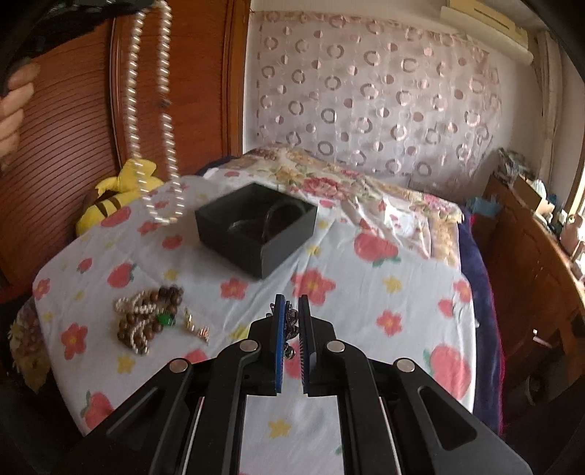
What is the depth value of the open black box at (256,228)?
It's 35.2cm away.
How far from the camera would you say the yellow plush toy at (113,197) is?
59.1cm or so.
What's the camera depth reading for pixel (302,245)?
I'd estimate 34.6cm.
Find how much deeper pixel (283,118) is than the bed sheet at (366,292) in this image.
169.0cm.
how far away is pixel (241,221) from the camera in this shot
It's roughly 37.4cm from the lens.
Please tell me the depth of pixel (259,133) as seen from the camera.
I'd say 216.1cm.
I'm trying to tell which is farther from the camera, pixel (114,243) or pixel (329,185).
The farther one is pixel (329,185).
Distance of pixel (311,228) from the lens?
34.5cm.
